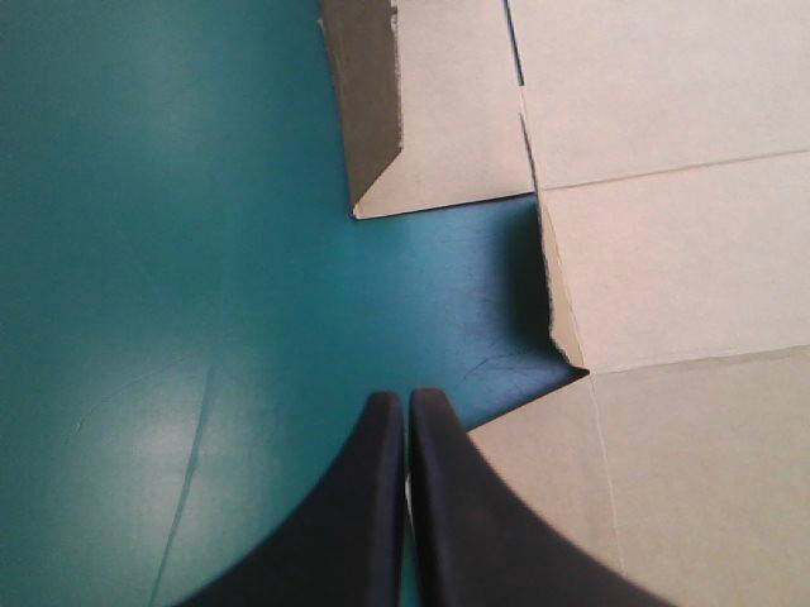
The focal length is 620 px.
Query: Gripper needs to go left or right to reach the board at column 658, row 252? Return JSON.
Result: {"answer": "right"}
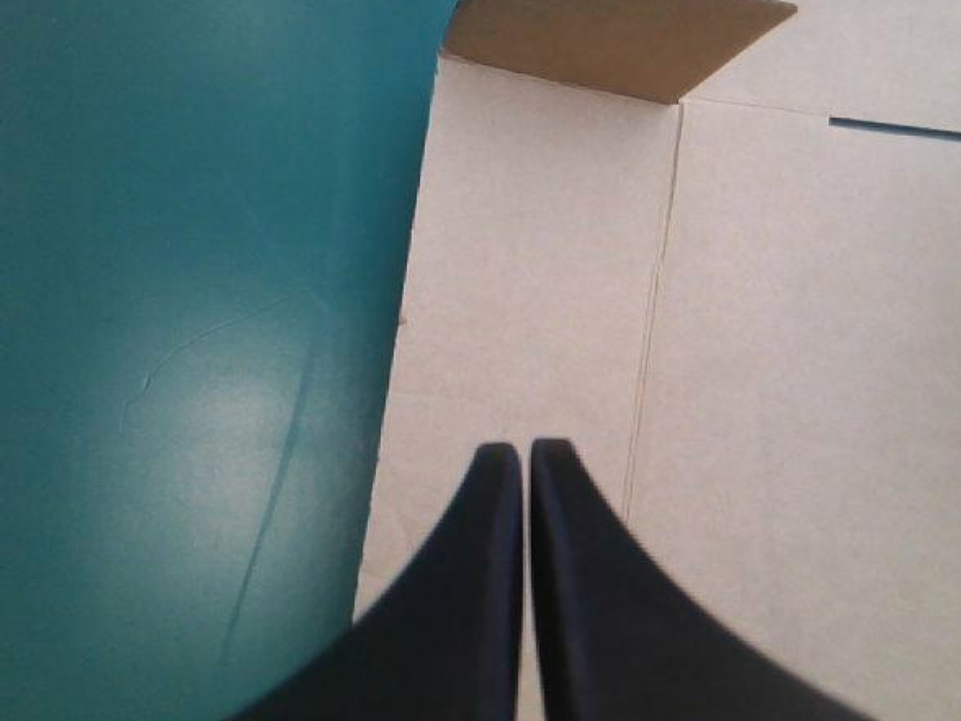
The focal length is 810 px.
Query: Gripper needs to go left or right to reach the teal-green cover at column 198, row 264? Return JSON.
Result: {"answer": "left"}
